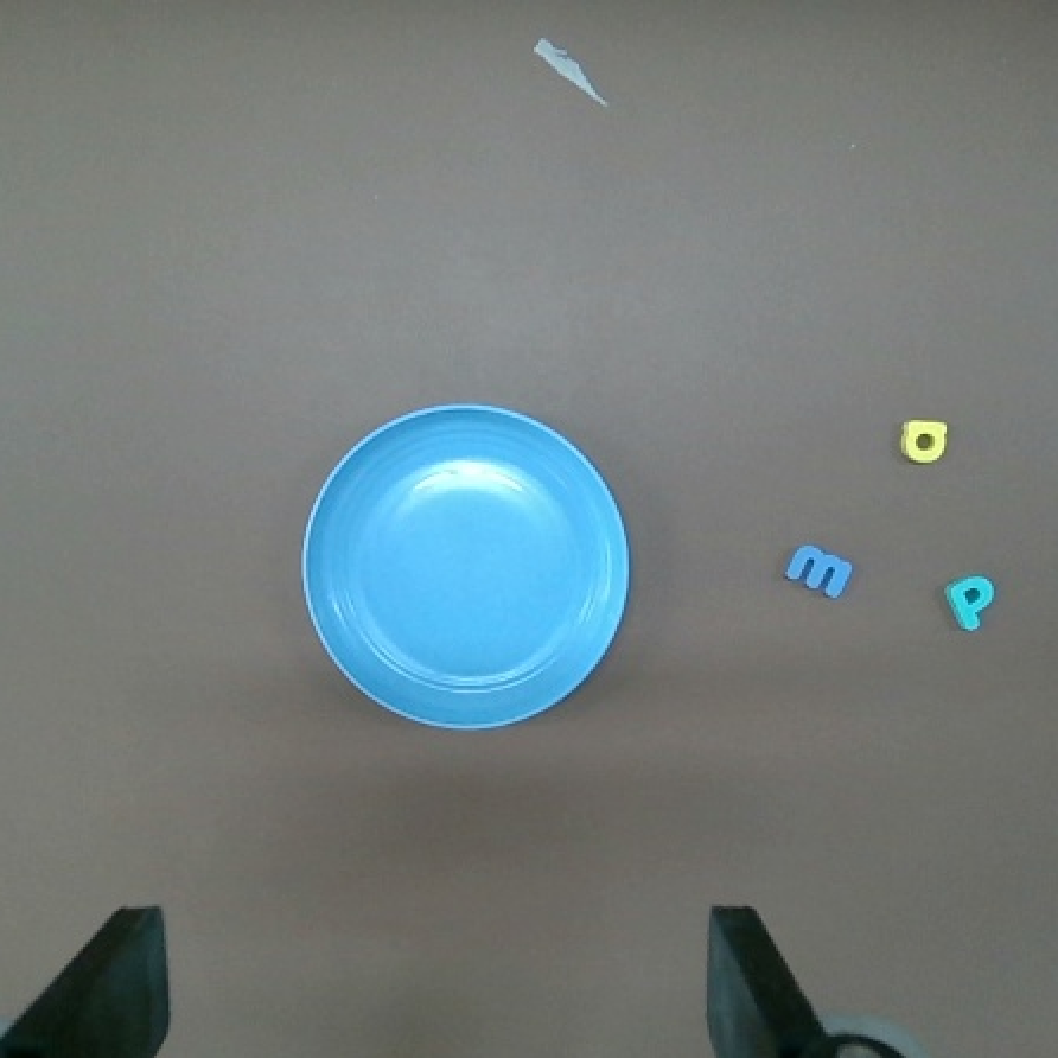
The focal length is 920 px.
How wide is the blue plate near (468, 546), so I know how far to open the claw? (Unit: cm) Answer: 19.5 cm
